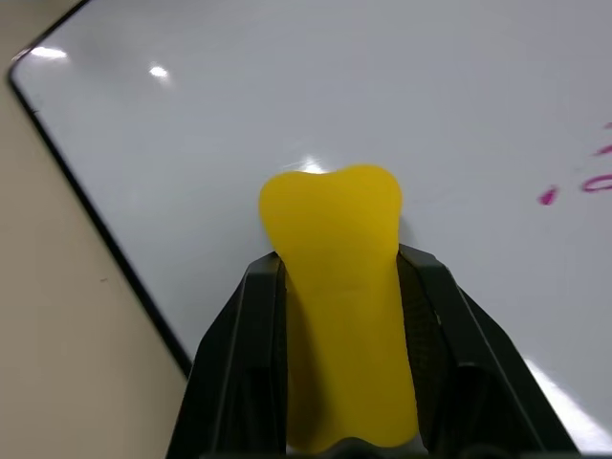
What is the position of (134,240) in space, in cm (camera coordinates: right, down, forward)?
(-5.7, 0.4, 12.9)

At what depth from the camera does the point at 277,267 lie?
0.087 metres

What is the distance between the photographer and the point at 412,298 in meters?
0.082

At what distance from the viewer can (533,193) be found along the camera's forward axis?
0.111 m

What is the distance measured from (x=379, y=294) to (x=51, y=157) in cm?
14.0

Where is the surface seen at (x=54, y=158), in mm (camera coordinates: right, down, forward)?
(-98, -28, 149)

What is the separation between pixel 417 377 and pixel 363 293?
22mm

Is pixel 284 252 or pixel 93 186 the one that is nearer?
pixel 284 252

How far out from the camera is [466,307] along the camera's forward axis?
69 mm

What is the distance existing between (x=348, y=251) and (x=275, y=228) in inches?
0.75

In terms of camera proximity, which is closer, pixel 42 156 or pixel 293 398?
pixel 293 398

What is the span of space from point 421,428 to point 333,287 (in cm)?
3.5

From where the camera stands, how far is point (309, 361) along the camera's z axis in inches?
3.49

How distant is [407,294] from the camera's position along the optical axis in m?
0.085

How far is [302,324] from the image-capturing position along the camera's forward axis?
9.1 centimetres

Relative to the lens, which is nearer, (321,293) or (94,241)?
(321,293)

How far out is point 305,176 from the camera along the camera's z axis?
0.098m

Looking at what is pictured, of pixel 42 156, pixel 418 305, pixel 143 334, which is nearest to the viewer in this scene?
pixel 418 305

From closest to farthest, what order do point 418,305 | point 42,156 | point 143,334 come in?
point 418,305 → point 143,334 → point 42,156

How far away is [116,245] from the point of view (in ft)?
0.422

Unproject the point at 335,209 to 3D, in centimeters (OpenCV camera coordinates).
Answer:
(0.9, -0.5, 9.4)

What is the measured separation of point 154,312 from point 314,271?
0.186ft
